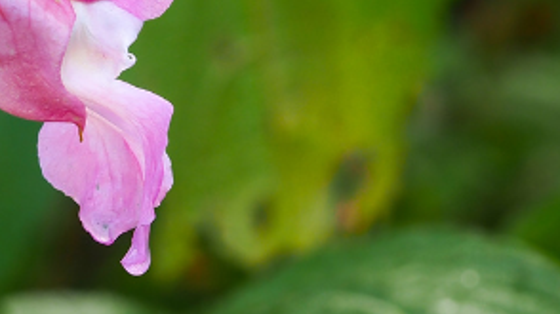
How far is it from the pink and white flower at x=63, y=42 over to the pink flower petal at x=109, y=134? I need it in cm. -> 1.0 cm
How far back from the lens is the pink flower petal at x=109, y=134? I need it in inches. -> 6.7 in
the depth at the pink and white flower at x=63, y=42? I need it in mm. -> 163 mm
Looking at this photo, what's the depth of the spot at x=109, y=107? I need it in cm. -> 17.0 cm
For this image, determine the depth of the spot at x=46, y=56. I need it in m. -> 0.163 m
